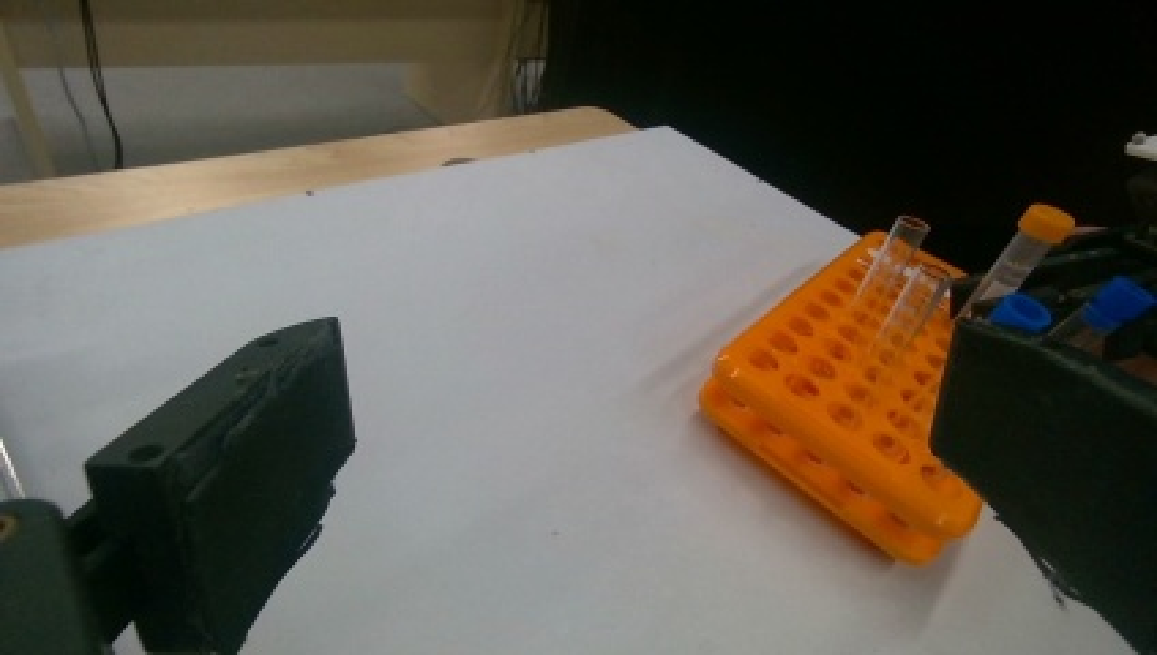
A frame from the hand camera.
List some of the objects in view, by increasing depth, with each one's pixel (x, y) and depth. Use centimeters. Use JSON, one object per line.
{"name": "tube with blue cap", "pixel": [1024, 312], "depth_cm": 21.9}
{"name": "tube with blue cap", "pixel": [1120, 301], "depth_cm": 24.0}
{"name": "clear glass test tube", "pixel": [926, 285], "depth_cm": 25.0}
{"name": "clear glass test tube", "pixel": [904, 236], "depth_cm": 28.4}
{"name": "orange test tube rack", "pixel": [798, 388], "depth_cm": 28.7}
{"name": "tube with orange cap", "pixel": [1041, 227], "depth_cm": 28.9}

